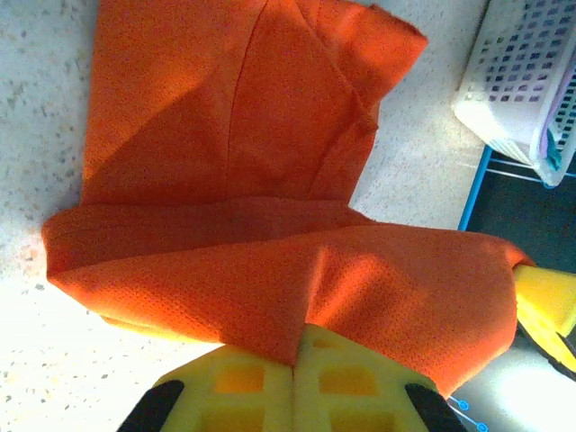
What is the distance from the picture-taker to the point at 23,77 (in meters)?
0.141

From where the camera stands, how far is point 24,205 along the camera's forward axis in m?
0.155

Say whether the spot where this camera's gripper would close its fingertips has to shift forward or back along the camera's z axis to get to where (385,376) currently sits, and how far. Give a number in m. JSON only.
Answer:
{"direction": "back", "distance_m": 0.028}

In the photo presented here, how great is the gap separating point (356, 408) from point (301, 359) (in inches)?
0.64

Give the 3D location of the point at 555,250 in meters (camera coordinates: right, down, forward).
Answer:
(0.419, 0.055, 0.542)

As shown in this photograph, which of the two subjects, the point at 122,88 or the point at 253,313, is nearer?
the point at 253,313

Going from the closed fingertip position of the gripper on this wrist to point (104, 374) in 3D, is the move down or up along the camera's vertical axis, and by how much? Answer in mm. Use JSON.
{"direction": "down", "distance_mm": 61}

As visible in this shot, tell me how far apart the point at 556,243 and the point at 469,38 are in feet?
1.168

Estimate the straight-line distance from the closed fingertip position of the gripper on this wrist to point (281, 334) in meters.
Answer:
0.015

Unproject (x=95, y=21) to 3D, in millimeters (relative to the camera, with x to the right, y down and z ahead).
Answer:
(-84, -85, 151)

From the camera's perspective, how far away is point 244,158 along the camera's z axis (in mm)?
218

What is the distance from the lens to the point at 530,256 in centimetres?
56.4

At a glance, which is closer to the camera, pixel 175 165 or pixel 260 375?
pixel 260 375

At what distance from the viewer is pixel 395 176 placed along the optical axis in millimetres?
378

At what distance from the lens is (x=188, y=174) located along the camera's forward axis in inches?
7.61

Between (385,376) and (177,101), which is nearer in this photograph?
(385,376)

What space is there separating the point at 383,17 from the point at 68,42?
20.2cm

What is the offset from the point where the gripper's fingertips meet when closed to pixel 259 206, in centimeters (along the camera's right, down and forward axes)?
(-1.9, -4.0, 12.5)

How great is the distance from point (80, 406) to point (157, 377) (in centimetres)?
4.6

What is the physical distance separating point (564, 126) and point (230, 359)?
2.016 ft

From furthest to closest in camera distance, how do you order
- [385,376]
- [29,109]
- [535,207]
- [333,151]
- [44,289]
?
[535,207] > [333,151] > [44,289] > [29,109] > [385,376]

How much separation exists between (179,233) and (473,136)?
1.553 ft

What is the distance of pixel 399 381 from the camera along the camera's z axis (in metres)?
0.063

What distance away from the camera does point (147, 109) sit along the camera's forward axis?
0.170m

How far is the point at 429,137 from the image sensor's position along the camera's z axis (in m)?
0.407

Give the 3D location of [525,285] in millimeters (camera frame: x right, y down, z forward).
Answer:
(137, 41, 200)

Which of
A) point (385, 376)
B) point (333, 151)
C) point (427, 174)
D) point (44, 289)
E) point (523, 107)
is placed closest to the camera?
point (385, 376)
